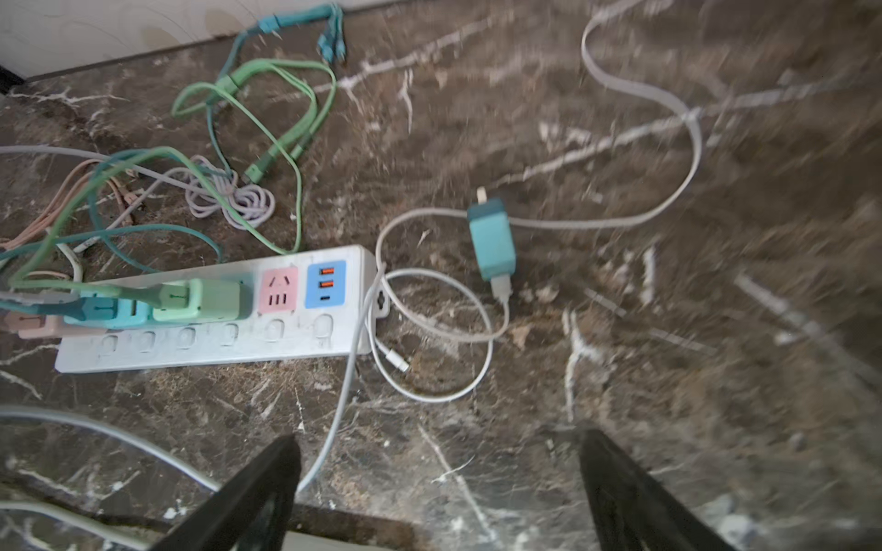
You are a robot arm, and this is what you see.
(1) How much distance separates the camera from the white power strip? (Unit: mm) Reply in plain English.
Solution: The camera sees the white power strip at a depth of 238 mm.
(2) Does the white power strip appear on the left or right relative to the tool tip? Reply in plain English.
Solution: Aligning the TCP with the white power strip requires a shift to the left.
